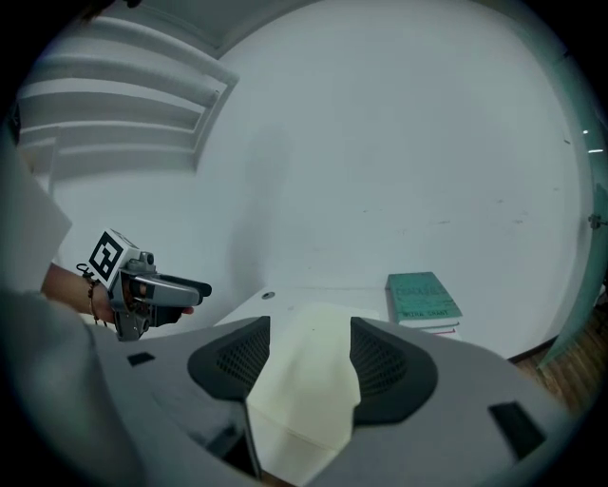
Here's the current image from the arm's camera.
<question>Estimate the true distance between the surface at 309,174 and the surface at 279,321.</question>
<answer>Approx. 573 mm.</answer>
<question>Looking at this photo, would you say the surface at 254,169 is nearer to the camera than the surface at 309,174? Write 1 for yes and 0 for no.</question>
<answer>0</answer>
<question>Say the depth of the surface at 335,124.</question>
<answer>Approx. 448 mm.</answer>
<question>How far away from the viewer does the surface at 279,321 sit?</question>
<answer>Approx. 474 mm.</answer>
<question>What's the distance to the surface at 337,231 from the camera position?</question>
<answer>Approx. 557 mm.</answer>
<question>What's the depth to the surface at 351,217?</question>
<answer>Approx. 521 mm.</answer>
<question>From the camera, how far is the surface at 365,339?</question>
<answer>Approx. 75 mm.</answer>
